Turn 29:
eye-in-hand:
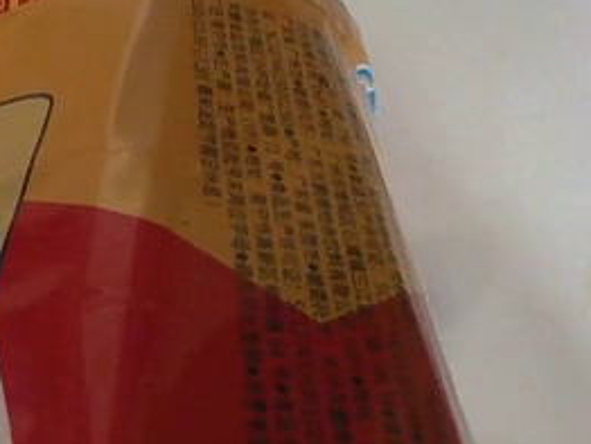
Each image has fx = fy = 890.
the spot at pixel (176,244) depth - 7.5 centimetres.
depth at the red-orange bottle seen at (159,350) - 6.9 centimetres.
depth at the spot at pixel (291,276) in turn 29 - 7.9 centimetres.
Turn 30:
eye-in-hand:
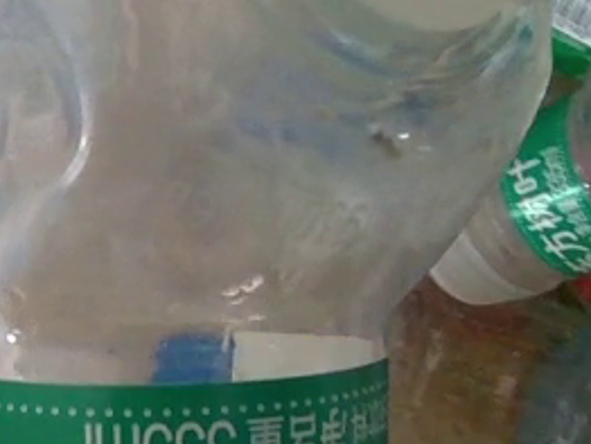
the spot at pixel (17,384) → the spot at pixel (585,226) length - 15.7 centimetres.
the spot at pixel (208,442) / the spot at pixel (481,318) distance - 21.4 centimetres.
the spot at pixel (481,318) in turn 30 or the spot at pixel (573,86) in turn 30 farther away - The spot at pixel (481,318) in turn 30.
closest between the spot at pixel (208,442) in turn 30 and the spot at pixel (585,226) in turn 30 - The spot at pixel (208,442) in turn 30.
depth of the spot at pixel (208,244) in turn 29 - 7.7 centimetres.
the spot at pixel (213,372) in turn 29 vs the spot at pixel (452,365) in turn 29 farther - The spot at pixel (452,365) in turn 29.
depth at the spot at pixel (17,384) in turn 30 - 6.6 centimetres.
